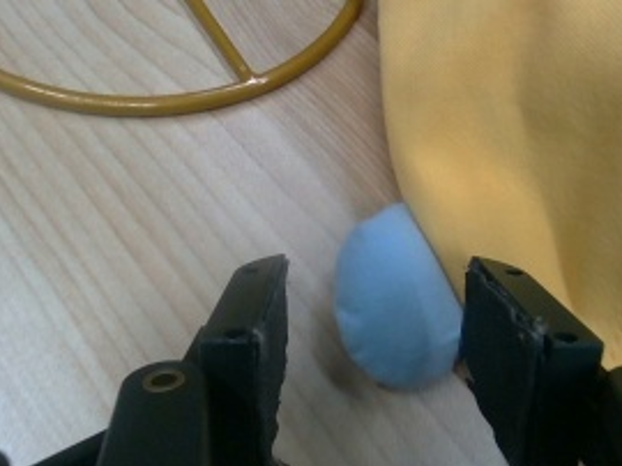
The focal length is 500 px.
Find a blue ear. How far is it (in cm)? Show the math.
Location: (397, 305)
Edge pixels: (355, 232), (429, 381)
Span in the image = sqrt((429 - 355)**2 + (381 - 232)**2) = 166 px
Physical span ~ 4.0 cm
Distance from the camera = focal length * physical span / span in the image = 500 * 4.0 / 166 = 12.0 cm
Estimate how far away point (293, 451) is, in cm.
12.0
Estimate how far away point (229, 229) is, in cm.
13.7
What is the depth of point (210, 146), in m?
0.14
